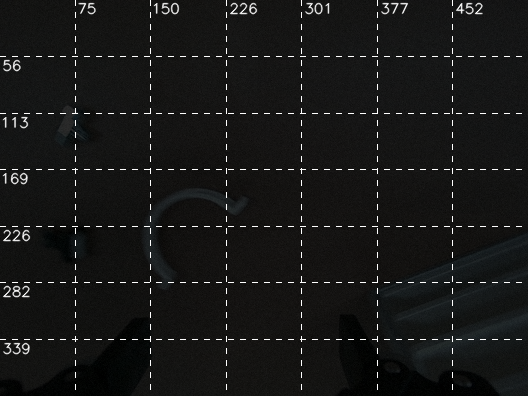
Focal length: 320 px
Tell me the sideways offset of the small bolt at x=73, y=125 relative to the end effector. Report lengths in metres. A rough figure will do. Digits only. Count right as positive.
-0.26
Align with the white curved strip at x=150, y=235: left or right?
left
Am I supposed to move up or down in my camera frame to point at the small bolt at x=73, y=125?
up
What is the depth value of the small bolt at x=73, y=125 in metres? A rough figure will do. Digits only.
0.45
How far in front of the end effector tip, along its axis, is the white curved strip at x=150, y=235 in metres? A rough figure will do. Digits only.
0.32
